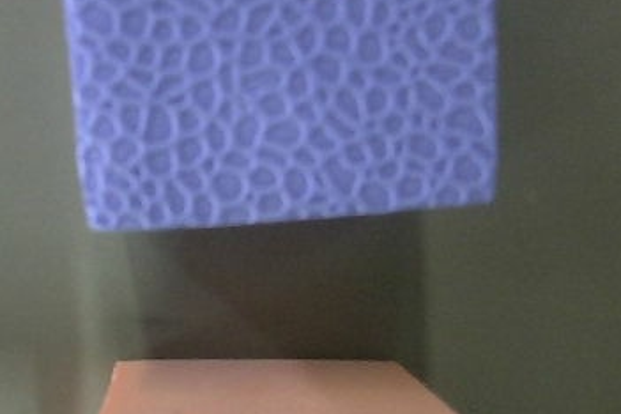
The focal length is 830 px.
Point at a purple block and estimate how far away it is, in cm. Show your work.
Location: (283, 48)
Endpoints: (71, 60), (494, 60)
Size in pixels = 494 − 71 = 423 px
Real size ≈ 5.8 cm
Distance = focal length × real size / size in pixels = 830 × 5.8 / 423 = 11.4 cm
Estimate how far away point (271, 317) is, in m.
0.18
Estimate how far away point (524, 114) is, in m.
0.17
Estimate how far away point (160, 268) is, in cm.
18.1
